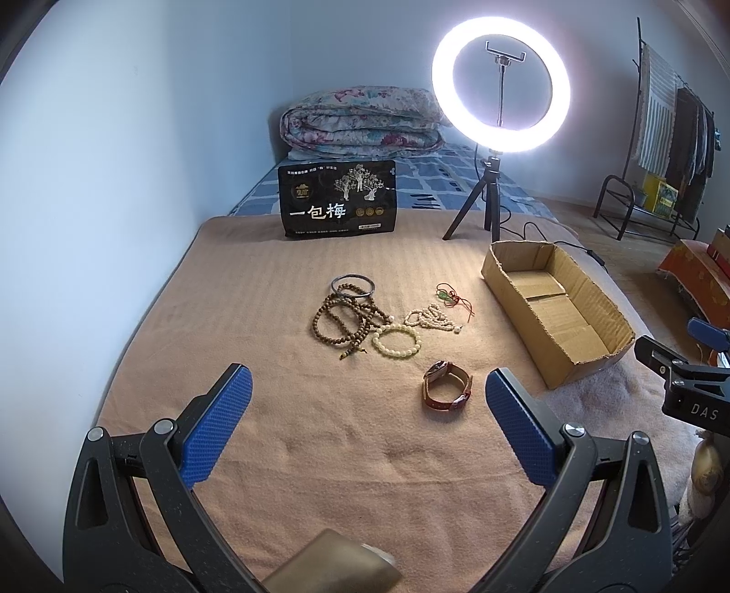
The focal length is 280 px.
A straight line from the tan blanket located at x=319, y=456 to the green charm located at x=450, y=294 would be 31.0 cm long.
From where the picture was taken, the green charm located at x=450, y=294 is about 43.9 cm away.
The distance between the lens and point x=533, y=424 is 6.7 cm.
